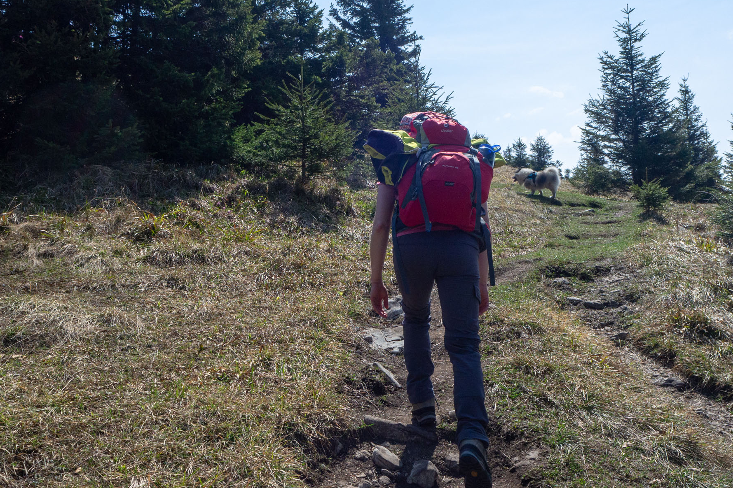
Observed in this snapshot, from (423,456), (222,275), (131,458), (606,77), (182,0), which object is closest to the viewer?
(131,458)

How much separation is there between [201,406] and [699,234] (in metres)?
8.35

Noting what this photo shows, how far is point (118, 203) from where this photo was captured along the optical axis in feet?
22.4

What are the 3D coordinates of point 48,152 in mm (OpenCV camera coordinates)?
(-4782, -1372, 6993)

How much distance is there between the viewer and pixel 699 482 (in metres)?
2.25

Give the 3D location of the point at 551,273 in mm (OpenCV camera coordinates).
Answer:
(2528, 402, 6322)

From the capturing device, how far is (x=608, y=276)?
6.10 m

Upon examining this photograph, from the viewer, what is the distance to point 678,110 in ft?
56.4

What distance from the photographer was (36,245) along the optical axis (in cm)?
540

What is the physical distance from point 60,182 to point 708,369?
27.2 ft

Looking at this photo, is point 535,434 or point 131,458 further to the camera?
point 535,434

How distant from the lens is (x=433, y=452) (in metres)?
2.75

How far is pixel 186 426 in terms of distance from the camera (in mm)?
2548

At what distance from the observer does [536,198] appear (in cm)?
1561

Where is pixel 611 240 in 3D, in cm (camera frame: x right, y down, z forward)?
(466, -7, 882)

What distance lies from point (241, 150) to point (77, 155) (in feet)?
9.85

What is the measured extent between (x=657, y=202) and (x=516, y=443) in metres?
10.3

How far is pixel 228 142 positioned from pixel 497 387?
7664 mm

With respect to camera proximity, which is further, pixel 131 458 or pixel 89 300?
pixel 89 300

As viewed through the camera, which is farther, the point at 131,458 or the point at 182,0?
the point at 182,0

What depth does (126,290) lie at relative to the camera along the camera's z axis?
470cm

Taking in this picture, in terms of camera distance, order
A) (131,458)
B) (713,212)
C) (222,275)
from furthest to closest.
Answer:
(713,212)
(222,275)
(131,458)

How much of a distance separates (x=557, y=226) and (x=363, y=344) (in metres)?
8.70
